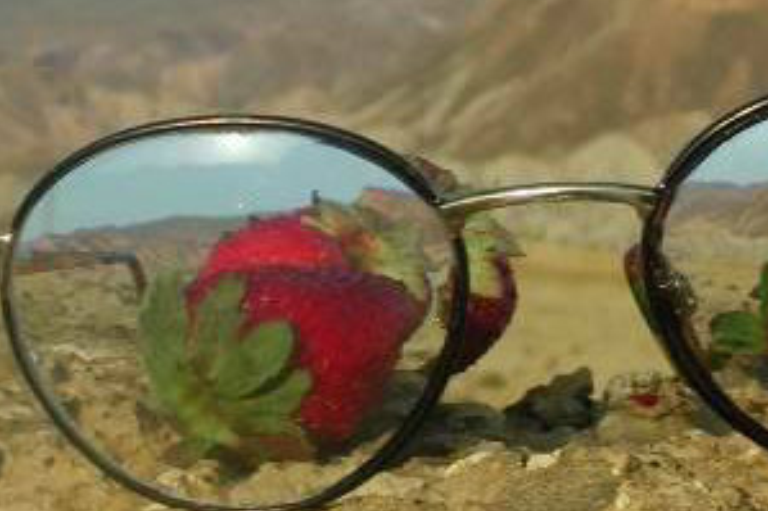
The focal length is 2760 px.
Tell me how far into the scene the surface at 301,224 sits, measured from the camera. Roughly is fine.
304 mm
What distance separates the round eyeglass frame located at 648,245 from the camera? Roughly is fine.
310 mm
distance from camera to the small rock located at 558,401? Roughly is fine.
334 mm
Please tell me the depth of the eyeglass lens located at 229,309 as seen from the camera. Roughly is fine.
298 mm
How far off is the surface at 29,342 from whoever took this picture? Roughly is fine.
312 mm
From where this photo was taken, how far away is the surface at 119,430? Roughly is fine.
305 mm
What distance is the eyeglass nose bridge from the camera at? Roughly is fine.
304 mm
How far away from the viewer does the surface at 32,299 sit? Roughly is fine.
311 mm
